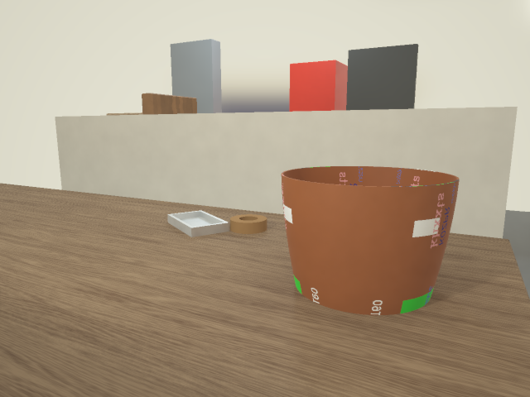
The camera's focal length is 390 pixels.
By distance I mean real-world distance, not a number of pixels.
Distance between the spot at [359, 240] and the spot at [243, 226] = 321 mm
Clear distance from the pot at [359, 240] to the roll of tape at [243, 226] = 165 mm
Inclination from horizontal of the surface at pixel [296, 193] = 88 degrees
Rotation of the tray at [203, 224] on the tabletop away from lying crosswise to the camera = 58 degrees
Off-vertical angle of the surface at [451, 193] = 3 degrees
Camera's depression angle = 10 degrees
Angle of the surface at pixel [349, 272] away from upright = 9 degrees
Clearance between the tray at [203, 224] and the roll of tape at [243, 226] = 4 mm
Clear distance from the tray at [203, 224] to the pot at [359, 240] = 202 mm
